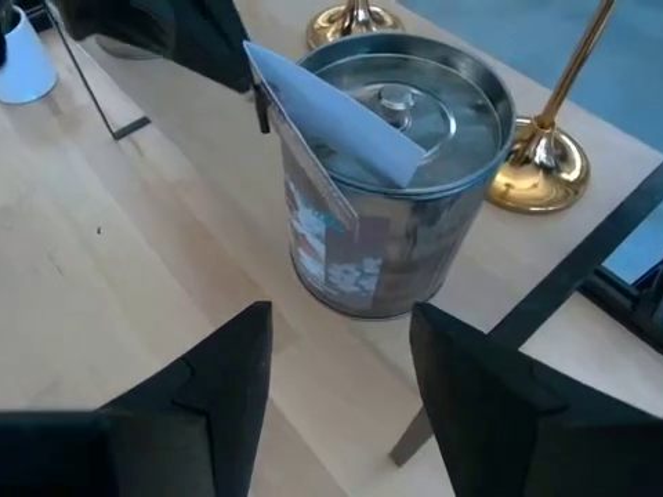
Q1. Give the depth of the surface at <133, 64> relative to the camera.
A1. 11.5 inches

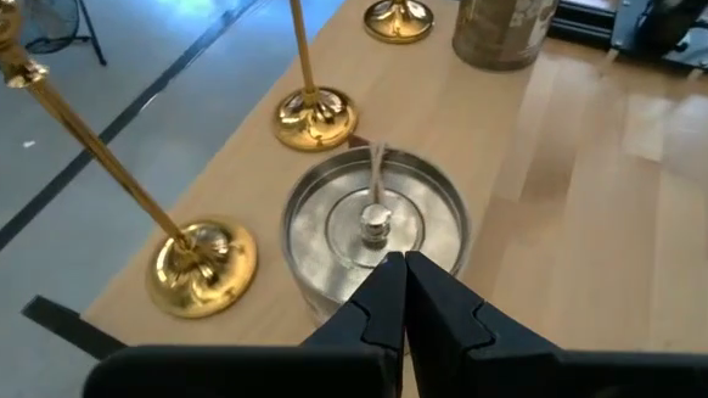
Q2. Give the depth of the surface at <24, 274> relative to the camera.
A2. 52.7 inches

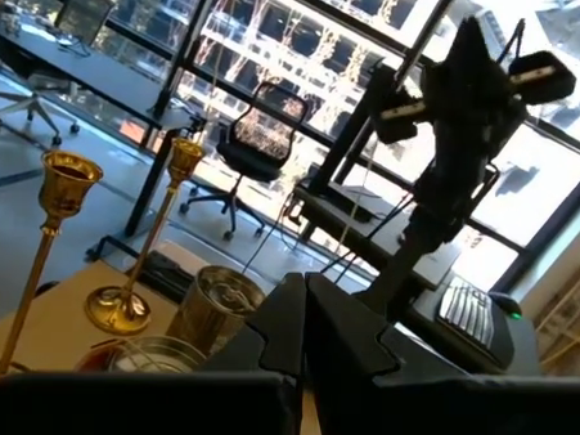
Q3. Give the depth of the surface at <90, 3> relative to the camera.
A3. 115.7 inches

